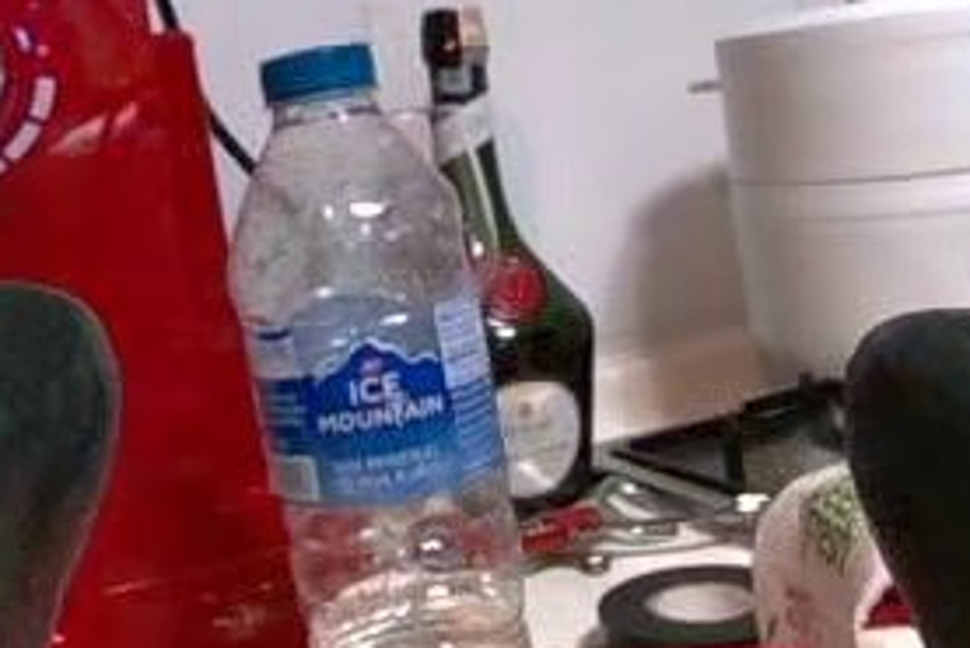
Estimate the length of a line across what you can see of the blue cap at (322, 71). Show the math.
Physical span ≈ 3.0 cm
Edge pixels: (259, 80), (374, 64)
Apparent span = √((374 − 259)² + (80 − 64)²) = 116 px
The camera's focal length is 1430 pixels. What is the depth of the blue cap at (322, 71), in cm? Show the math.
Depth = focal length × physical span / apparent span = 1430 × 3.0 / 116 = 37.0 cm
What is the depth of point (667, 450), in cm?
68.0
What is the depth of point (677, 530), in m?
0.575
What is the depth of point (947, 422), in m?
0.088
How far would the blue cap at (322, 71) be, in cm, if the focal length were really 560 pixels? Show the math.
Depth = focal length × physical span / apparent span = 560 × 3.0 / 116 = 14.5 cm
